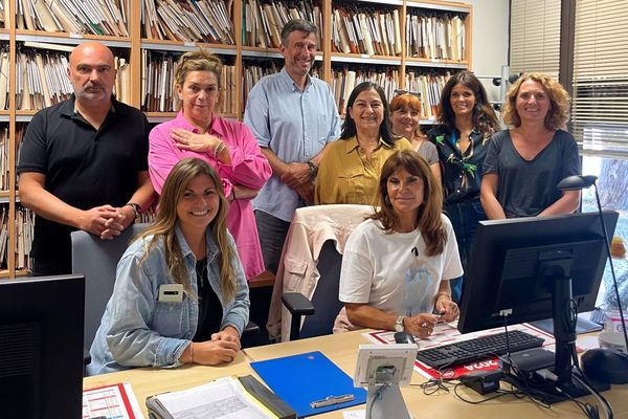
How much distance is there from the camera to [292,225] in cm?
249

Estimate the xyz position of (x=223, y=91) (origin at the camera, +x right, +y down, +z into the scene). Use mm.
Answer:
(-493, -641, 3195)

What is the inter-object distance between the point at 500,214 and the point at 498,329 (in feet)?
2.99

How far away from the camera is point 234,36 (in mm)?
3523

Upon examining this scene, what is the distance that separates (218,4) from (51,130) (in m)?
1.50

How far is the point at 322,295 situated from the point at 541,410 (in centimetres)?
108

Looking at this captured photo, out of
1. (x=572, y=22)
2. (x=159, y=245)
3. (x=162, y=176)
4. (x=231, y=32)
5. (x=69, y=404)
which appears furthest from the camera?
(x=572, y=22)

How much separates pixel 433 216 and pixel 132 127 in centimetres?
132

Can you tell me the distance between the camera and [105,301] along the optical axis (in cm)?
206

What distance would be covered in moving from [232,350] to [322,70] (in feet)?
8.14

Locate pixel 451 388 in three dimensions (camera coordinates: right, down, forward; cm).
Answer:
(37, 48, 159)

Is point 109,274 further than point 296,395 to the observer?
Yes

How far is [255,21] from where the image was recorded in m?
3.60

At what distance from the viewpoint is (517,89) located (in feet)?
9.59

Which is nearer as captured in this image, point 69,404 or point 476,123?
point 69,404

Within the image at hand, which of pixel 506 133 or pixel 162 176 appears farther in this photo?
pixel 506 133

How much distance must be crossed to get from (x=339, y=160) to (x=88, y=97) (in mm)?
1170

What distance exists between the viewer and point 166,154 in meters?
2.40

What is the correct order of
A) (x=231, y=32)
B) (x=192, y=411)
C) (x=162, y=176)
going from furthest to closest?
(x=231, y=32) → (x=162, y=176) → (x=192, y=411)

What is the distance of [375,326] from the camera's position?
2.04 m

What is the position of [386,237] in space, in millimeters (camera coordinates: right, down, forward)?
(266, 101, 2145)

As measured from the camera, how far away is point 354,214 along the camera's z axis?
246 centimetres

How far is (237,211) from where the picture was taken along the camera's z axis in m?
2.57
